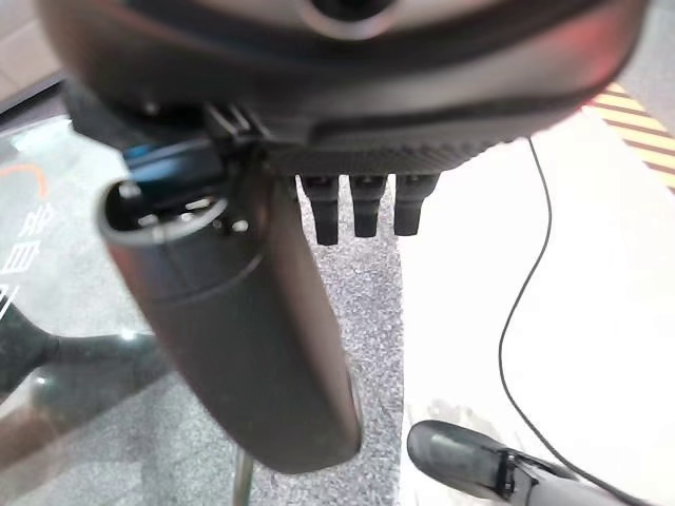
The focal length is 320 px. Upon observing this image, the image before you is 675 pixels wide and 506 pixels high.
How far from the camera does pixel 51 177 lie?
0.897 metres

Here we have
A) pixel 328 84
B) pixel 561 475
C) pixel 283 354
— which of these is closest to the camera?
pixel 328 84

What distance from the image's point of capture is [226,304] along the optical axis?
56mm

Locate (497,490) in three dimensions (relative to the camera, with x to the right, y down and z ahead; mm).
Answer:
(152, 218, 300)

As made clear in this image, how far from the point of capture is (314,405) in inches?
2.99

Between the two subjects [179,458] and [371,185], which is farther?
[179,458]

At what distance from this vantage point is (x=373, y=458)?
404mm

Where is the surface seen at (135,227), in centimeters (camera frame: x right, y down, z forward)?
(-3.5, -0.6, 5.5)

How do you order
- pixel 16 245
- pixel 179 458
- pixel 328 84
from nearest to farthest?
pixel 328 84 < pixel 179 458 < pixel 16 245

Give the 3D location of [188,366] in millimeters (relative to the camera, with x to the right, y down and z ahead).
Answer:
(-29, 20, 61)

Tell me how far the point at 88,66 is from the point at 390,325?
441 millimetres

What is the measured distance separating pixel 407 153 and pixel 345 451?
80mm

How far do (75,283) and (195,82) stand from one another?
839 millimetres

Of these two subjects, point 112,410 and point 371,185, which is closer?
point 371,185

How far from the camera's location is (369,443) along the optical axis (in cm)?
41.1

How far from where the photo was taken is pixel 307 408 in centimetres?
7.6

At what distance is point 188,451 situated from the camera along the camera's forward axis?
1.486 ft

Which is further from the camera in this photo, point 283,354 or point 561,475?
point 561,475

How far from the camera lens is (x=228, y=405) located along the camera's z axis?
0.225ft

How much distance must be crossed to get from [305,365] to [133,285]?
0.121 ft

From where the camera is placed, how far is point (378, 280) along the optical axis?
1.607 ft

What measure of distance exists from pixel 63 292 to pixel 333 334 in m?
0.832
